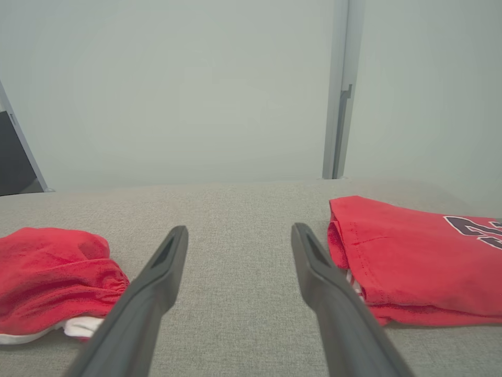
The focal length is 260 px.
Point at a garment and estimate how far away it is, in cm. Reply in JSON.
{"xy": [37, 281], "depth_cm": 20.5}
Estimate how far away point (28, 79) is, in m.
0.747
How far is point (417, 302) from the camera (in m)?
0.206
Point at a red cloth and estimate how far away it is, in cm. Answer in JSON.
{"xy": [446, 271], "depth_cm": 21.9}
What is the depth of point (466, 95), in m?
0.657
